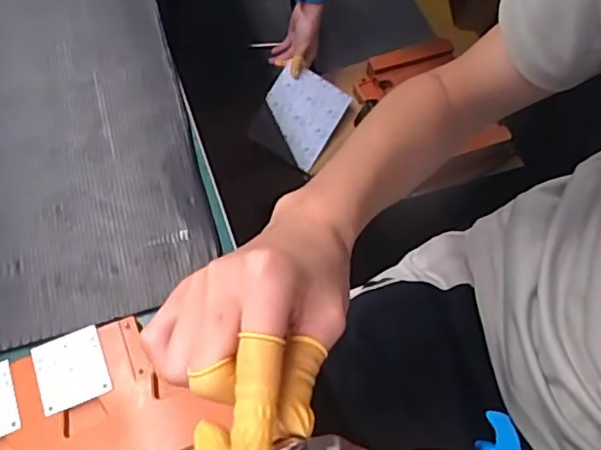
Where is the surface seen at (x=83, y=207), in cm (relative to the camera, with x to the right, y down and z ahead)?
(-17.5, -1.4, 47.8)

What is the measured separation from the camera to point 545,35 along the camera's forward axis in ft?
1.279

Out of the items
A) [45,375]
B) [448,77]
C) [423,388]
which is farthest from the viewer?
[423,388]

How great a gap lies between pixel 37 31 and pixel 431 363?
49.5cm

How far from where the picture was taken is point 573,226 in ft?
1.736

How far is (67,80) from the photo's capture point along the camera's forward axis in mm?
542

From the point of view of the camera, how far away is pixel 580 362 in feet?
1.630

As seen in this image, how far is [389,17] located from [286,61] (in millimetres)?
383

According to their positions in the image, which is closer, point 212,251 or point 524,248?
point 212,251

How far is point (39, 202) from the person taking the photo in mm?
482

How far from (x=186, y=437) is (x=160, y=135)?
0.250 m

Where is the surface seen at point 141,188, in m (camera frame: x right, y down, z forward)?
(-0.129, -0.030, 0.482)

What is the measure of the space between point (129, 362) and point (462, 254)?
0.345 m

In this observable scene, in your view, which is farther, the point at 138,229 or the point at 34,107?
the point at 34,107

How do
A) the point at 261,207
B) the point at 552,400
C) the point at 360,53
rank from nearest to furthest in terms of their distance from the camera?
the point at 552,400, the point at 261,207, the point at 360,53

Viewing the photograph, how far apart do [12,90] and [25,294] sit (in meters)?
0.207

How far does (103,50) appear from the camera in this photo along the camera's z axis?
1.794ft

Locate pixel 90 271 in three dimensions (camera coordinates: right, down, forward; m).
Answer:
(-0.161, 0.036, 0.454)

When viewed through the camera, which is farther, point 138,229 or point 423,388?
point 423,388

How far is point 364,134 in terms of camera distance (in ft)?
1.373

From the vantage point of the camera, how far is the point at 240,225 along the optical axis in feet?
3.585

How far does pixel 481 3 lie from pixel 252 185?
2.386 ft

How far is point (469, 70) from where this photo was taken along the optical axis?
45.1cm
